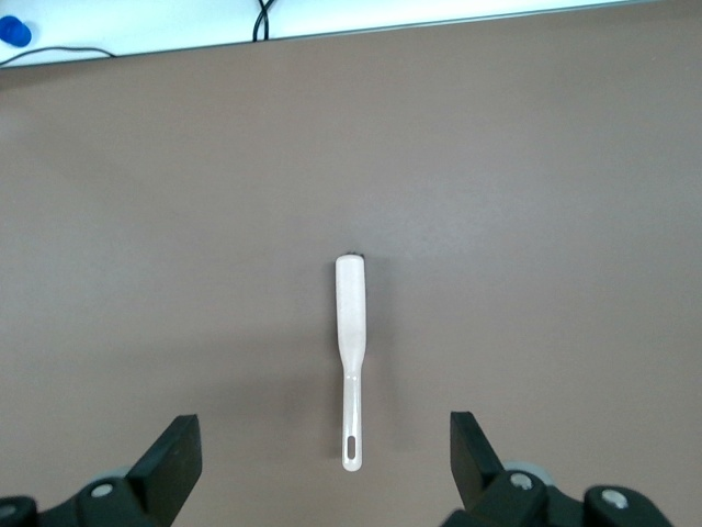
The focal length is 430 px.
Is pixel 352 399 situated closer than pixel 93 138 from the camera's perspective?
Yes

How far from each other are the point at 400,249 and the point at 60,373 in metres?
0.547

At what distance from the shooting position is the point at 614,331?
0.599 m

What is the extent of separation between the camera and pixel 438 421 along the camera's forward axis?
0.611 meters

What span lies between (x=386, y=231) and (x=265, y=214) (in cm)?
17.8

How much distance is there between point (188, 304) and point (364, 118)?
378 millimetres

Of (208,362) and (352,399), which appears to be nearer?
(352,399)

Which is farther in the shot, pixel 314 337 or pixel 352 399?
pixel 314 337

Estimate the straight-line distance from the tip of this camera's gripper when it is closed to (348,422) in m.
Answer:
0.430

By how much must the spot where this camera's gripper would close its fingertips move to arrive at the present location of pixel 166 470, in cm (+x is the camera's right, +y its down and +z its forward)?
(-4.3, 0.0, -4.2)

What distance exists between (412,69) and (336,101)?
0.394 ft

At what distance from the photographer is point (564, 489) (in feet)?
1.975

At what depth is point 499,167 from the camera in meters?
0.606

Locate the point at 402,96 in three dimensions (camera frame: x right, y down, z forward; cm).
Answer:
(7.0, -24.5, 61.3)

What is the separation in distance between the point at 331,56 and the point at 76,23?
39.3 cm

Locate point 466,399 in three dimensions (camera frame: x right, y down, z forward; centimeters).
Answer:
(16.2, 19.2, 60.9)

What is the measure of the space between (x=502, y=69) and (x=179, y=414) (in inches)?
27.26

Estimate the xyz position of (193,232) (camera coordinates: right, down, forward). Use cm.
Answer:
(-23.8, -4.9, 62.8)

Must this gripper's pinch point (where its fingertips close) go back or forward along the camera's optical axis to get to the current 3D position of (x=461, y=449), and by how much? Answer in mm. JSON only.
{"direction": "back", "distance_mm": 30}

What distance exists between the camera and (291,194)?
62.1cm

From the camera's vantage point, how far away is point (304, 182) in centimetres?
62.0

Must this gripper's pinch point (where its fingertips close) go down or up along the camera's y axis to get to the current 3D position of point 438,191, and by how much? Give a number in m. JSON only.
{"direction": "up", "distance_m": 0.166}

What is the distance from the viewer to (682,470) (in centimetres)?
59.5

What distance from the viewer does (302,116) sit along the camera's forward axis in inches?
24.41

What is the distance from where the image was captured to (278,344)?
0.624 metres
